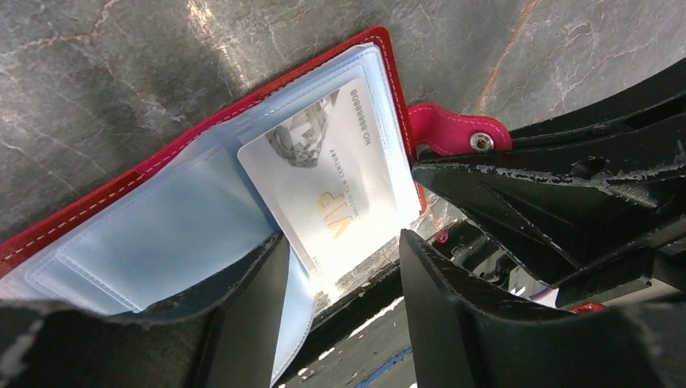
hey, could you tell me where the white credit card is compared to the gripper's fingertips? i'd like x, y, z in centimetres, with the camera's axes being x right, y up, z forward. Answer: [-1.0, 3.1, -1.5]
How far is the wallet from the closed-fingertip point along each camera axis (x right, y up, z forward)? Report x, y, z in centimetres, measured from the fingertips. Answer: [-5.9, 0.8, -3.2]
